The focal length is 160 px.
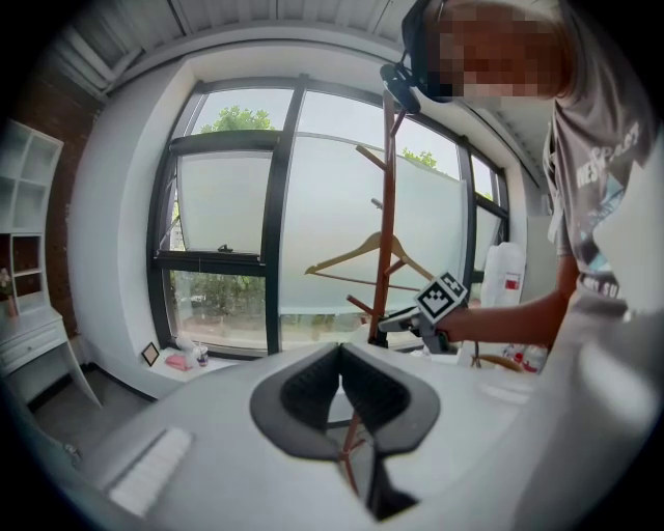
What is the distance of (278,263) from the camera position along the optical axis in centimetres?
87.1

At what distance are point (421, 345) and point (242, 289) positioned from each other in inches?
63.29

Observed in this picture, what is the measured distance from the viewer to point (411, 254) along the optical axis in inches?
45.14

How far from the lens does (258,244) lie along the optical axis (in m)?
1.000

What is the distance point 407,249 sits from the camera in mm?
1134

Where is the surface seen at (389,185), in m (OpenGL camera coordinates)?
(0.143, 0.209, -0.373)

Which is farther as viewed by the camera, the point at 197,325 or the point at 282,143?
the point at 197,325

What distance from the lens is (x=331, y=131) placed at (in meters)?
0.951

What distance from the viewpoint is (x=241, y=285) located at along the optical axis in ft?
3.243

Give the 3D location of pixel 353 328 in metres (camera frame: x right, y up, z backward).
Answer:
(0.143, -0.495, -1.157)

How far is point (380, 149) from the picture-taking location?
1.022 m

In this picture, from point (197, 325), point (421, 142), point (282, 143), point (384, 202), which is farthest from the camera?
point (421, 142)

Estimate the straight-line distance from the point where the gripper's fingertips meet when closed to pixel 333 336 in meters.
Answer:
1.155

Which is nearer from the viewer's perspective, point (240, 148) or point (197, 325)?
point (240, 148)

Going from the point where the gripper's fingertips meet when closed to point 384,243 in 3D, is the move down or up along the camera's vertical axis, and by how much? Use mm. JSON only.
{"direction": "up", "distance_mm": 109}

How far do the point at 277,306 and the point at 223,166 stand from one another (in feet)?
3.436

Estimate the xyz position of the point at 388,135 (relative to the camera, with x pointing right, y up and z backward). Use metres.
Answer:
(0.151, 0.365, -0.355)

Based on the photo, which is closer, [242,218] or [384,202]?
[384,202]

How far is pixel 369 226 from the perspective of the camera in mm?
1061

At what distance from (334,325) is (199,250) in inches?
44.95

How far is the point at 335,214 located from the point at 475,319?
931mm

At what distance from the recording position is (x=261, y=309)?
103.5 centimetres

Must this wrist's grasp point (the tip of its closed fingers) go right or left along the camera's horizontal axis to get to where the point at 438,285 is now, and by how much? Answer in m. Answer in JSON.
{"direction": "right", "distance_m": 0.188}

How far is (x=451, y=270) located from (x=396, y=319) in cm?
131.8

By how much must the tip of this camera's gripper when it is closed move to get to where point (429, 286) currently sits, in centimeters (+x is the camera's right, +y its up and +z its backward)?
(17.4, 1.0, -16.5)

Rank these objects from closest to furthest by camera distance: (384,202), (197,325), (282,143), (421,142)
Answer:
(384,202)
(282,143)
(197,325)
(421,142)

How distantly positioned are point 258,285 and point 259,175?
759 millimetres
